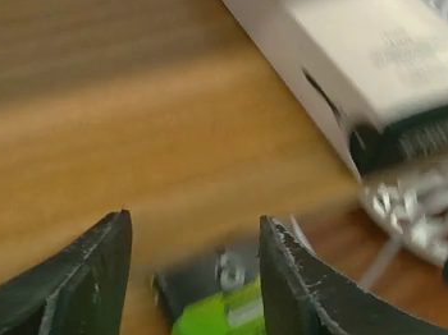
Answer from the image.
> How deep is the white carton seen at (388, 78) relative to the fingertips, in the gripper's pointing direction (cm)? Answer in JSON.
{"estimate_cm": 4.5}
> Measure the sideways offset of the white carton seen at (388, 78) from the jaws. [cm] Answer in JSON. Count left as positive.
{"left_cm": -6.3}
